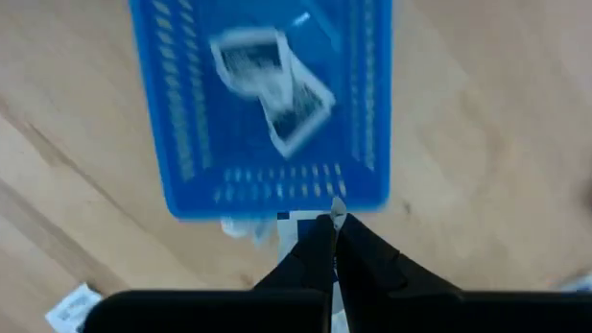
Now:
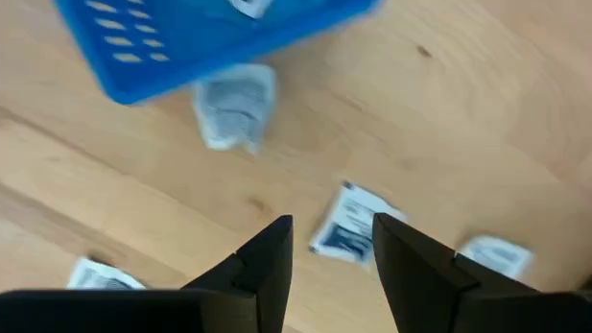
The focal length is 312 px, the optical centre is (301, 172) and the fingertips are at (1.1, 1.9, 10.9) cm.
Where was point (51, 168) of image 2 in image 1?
[83, 208]
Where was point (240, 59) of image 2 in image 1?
[270, 211]
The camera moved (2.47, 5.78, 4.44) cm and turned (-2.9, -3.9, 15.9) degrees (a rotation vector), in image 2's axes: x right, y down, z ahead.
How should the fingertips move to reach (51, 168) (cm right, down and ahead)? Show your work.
Match in image 1: (83, 208)
Lens distortion: small
Without the rotation = (83, 208) rotated by (2.9, 3.9, -15.9) degrees = (130, 244)
Parallax in x = 130 - 51 = 79 px
Pixels from centre = 130 - 301 = -171 px
Depth = (focal length * move right - pixels from centre * move ahead) / parallax = (312 * 2.47 - (-171) * 4.44) / 79 = (770.64 - (-759.24)) / 79 = 1529.88 / 79 = 19.4 cm
Right of the camera: about -15.8 cm
Down from the camera: about -0.3 cm
From the fingertips = (right, down, depth) - fingertips = (-15.8, -0.3, 19.4) - (1.1, 1.9, 10.9) = (-16.9, -2.2, 8.5) cm
Would closing now pinch that exact spot? no
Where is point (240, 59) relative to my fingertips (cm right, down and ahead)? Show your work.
Match in image 1: (270, 211)
Lens distortion: small
Without the rotation = (270, 211) rotated by (2.9, 3.9, -15.9) degrees = (301, 199)
Parallax in y = 199 - 59 = 140 px
Pixels from centre = 199 - 172 = 27 px
Depth = (focal length * move down - pixels from centre * move ahead) / parallax = (312 * 5.78 - 27 * 4.44) / 140 = (1803.36 - 119.88) / 140 = 1683.48 / 140 = 12.0 cm
Right of the camera = (x - centre x) * depth / focal length = (240 - 301) * 12.0 / 312 = -2.3 cm
Down from the camera = (y - centre y) * depth / focal length = (59 - 172) * 12.0 / 312 = -4.3 cm
From the fingertips = (right, down, depth) - fingertips = (-2.3, -4.3, 12.0) - (1.1, 1.9, 10.9) = (-3.4, -6.2, 1.1) cm
Would closing now pinch that exact spot? no
